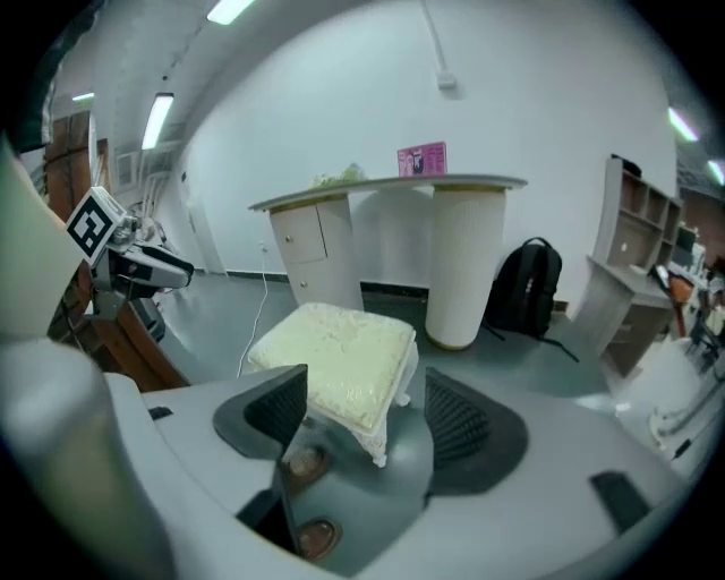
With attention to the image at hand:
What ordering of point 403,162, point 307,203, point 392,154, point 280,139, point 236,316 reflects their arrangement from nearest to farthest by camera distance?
point 307,203, point 403,162, point 392,154, point 280,139, point 236,316

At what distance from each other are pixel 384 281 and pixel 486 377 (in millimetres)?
873

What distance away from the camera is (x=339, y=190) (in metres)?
0.548

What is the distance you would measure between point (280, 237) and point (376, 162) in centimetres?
67.4

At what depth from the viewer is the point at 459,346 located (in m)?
0.783

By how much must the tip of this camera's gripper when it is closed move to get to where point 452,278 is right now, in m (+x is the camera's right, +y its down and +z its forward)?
(0.345, -0.098, 0.512)

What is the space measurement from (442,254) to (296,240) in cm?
59.6

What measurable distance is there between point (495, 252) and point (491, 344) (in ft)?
1.805

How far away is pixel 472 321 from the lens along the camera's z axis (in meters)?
0.682

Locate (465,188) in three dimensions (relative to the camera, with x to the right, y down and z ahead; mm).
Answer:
(317, -322, 452)

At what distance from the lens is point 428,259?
104.9 cm

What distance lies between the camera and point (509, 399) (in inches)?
20.90

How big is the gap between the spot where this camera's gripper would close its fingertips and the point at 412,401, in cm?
71.8

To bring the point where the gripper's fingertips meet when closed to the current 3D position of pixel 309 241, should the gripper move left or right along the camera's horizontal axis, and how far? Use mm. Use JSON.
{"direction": "left", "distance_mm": 224}

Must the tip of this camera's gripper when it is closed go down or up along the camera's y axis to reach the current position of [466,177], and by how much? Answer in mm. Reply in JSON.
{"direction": "up", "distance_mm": 372}

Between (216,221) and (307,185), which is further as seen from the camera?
(216,221)

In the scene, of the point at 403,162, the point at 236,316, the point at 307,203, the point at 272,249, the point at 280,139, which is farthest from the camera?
the point at 272,249

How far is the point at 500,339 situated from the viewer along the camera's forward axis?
2.612 ft

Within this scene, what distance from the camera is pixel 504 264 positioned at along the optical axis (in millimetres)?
787

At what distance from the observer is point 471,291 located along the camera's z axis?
602mm

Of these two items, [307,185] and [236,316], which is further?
[236,316]

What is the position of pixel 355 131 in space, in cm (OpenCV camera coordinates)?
(-5.7, -90.6, 77.4)

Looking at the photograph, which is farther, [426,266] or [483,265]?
[426,266]

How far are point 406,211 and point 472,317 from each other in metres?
0.695

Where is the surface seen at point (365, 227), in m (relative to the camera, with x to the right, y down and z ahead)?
(0.001, -0.418, 1.100)

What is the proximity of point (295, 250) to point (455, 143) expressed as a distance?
3.118 ft

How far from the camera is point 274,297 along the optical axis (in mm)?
1401
